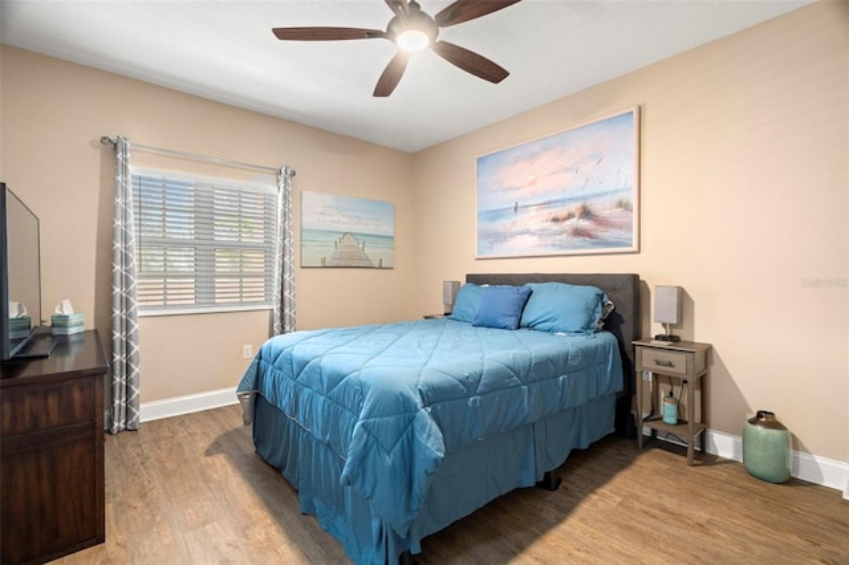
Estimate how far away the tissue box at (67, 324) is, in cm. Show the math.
Edges: (50, 325), (84, 323)
Physical size ≈ 21.8 cm
Size in the image = √((84 - 50)² + (325 - 323)²) = 34 px
Focal length ≈ 380 px
Distance from the camera = focal length · physical size / size in the image = 380 · 21.8 / 34 = 243.6 cm
